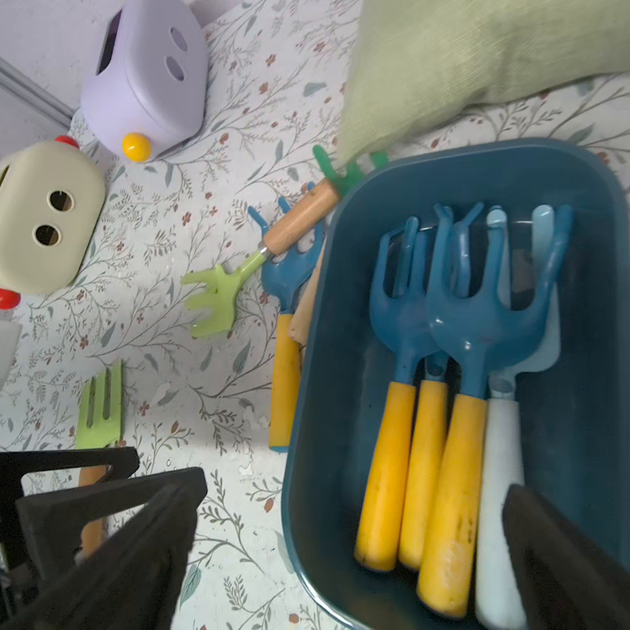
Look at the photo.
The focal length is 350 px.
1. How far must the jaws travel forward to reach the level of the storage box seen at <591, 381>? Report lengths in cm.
9.2
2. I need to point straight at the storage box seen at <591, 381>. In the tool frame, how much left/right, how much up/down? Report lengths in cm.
right by 12.9, down by 2.9
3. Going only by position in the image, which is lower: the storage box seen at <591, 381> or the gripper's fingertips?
the gripper's fingertips
